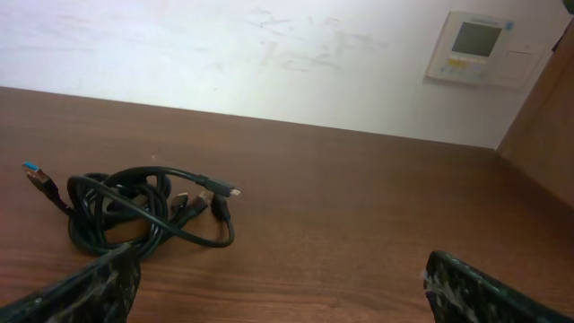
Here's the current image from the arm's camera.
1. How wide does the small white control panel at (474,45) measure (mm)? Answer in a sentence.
The true width of the small white control panel at (474,45) is 122 millimeters.
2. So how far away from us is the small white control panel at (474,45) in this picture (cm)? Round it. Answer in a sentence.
In camera coordinates, the small white control panel at (474,45) has a depth of 56 centimeters.
